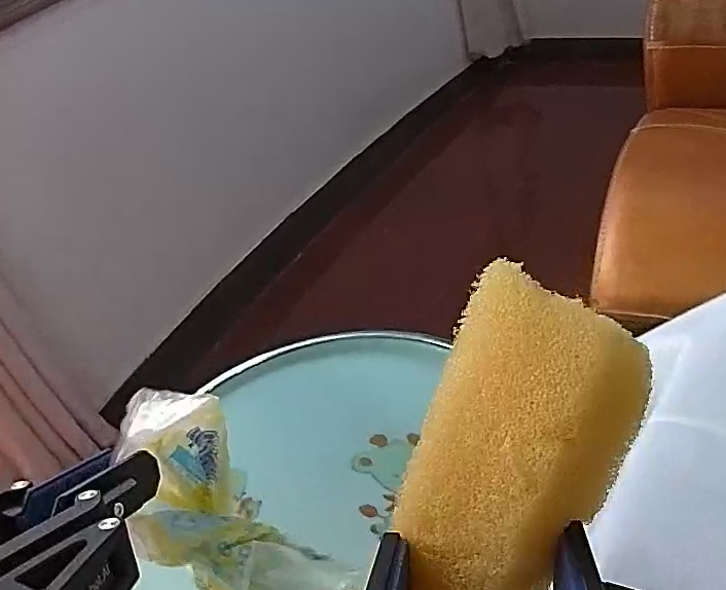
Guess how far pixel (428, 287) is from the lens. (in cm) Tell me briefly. Pixel (428, 287) has a depth from the camera of 144.8 cm.
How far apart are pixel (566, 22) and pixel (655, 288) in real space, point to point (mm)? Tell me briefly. The estimated distance from pixel (655, 288) to pixel (566, 22) is 2023 mm.
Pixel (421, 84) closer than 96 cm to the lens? no
